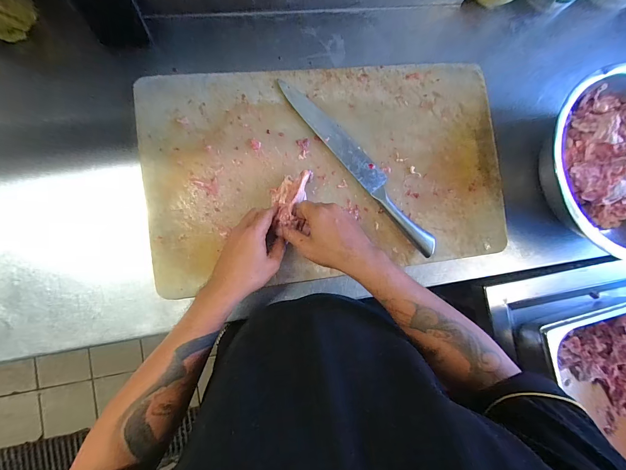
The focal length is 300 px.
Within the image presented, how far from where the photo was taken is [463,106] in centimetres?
53.5

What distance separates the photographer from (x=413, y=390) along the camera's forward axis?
0.814ft

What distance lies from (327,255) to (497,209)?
1.150ft

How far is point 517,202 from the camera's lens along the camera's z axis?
0.59m

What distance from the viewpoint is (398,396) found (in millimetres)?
247

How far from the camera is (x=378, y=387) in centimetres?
25.9

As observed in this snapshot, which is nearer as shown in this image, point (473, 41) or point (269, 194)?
point (269, 194)

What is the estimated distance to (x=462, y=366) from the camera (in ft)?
1.10

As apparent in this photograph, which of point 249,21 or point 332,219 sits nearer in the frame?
point 332,219

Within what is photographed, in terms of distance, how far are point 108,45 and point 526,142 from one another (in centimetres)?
73.7

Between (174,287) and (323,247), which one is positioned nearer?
(323,247)

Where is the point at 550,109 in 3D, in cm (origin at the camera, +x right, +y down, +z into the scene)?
(44.9, -23.8, 56.2)

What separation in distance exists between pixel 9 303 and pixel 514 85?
944 millimetres

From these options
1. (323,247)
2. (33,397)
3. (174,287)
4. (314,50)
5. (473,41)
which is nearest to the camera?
(323,247)

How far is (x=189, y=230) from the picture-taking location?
0.46 metres

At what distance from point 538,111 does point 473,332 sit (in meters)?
0.47

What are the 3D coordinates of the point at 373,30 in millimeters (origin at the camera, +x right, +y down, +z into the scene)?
(111, -375, 542)

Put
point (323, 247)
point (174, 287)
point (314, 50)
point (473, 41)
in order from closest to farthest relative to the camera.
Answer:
point (323, 247) < point (174, 287) < point (314, 50) < point (473, 41)

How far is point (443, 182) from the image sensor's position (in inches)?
20.32

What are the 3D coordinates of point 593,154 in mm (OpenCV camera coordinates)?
(477, -138, 504)

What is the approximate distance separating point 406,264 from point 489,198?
194 millimetres

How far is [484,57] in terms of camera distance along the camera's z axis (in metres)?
0.59

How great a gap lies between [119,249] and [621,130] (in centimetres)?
86.0
